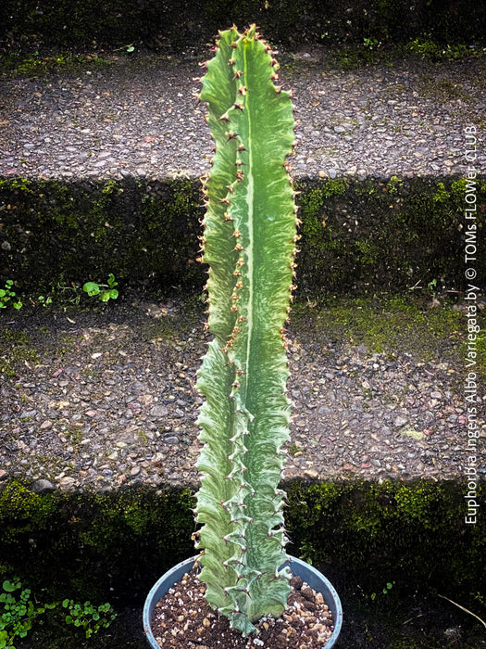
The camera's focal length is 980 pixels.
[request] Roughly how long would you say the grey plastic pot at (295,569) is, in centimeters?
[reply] 16.7 cm
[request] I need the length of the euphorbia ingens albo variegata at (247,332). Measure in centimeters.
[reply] 45.7 cm
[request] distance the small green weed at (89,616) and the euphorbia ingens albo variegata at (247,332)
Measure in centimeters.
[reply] 41.1 cm
